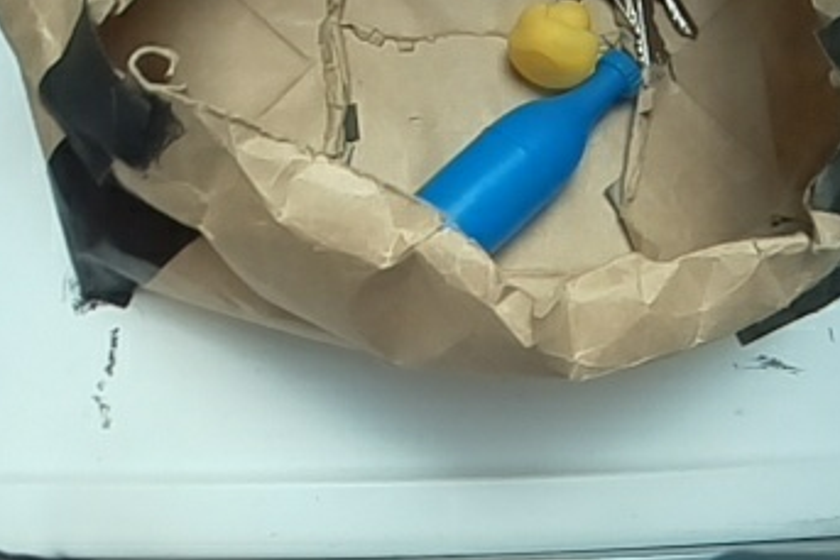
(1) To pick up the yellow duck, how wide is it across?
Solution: 1.3 inches.
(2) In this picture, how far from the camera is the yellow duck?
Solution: 10.9 inches.
